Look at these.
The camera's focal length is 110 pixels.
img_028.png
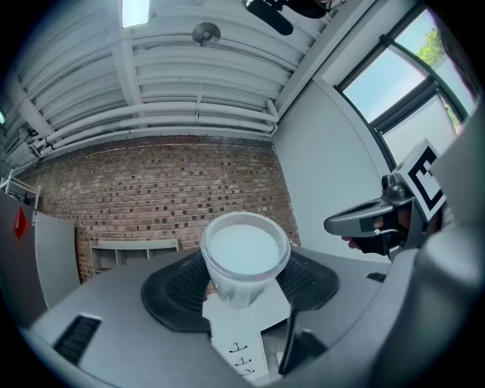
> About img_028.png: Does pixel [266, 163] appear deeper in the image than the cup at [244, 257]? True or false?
True
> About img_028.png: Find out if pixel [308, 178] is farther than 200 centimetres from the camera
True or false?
False
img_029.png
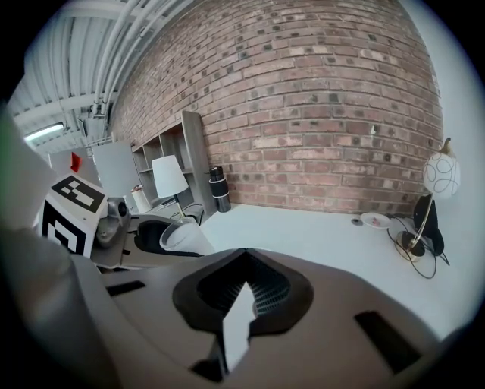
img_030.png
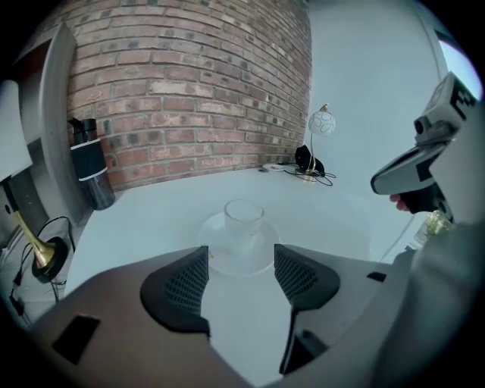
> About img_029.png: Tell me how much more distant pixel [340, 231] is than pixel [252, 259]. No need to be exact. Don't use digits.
Twenty-nine centimetres
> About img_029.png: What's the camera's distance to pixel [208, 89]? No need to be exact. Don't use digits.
Forty-nine centimetres
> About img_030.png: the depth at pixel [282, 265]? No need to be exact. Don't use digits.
Eight centimetres
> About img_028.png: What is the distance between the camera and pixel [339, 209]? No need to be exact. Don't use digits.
Ninety-five centimetres
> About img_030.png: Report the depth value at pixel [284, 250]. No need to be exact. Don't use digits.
Eight centimetres
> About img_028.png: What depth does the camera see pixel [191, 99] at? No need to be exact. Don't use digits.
One hundred ten centimetres
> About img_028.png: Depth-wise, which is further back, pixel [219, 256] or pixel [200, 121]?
Pixel [200, 121]
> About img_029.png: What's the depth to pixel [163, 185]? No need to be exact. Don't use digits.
Forty-five centimetres
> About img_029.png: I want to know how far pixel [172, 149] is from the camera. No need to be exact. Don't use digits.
Sixty-seven centimetres
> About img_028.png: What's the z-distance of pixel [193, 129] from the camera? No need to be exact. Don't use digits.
One hundred eighteen centimetres
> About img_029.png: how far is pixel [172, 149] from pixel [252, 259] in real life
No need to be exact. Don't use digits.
Eighty-five centimetres
